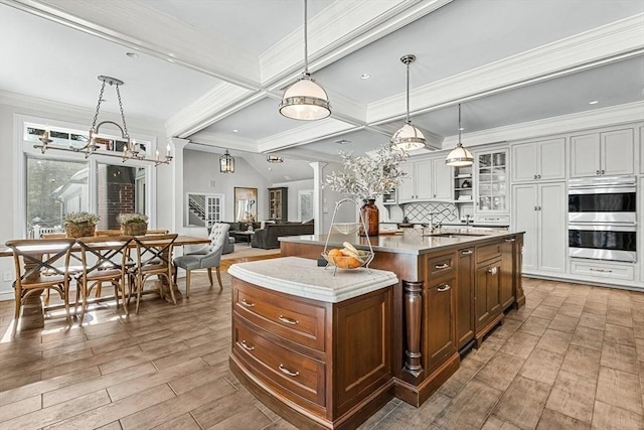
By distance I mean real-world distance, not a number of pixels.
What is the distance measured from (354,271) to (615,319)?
3.36 m

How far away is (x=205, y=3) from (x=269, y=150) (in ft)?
14.0

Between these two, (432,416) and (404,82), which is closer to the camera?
(432,416)

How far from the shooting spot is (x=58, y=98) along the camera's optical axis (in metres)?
4.33

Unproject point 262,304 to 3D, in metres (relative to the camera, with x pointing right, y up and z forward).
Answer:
(-0.34, -0.51, 1.78)

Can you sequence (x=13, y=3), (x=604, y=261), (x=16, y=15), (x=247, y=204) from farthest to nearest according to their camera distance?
(x=247, y=204)
(x=604, y=261)
(x=16, y=15)
(x=13, y=3)

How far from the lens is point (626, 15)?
262 centimetres

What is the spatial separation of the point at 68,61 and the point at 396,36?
3.45m

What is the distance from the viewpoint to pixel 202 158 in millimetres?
10883

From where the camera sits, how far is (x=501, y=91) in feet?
11.6

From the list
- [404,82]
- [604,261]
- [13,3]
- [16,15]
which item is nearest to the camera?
[13,3]

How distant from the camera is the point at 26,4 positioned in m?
2.15

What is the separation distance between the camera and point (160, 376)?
2.15 metres

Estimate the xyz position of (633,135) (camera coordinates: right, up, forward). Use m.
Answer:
(4.55, 1.16, 4.52)

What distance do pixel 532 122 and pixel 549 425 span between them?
5.12 m

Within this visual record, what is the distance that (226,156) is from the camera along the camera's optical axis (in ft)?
27.4

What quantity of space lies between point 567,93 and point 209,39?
14.6ft

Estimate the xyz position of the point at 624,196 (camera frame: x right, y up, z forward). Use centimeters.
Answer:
(445, 27, 455)

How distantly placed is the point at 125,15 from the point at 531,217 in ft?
20.6

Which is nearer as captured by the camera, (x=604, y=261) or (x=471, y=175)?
(x=604, y=261)

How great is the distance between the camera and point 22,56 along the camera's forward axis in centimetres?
322

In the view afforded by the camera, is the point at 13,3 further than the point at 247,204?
No

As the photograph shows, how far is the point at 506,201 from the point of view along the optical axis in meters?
5.71
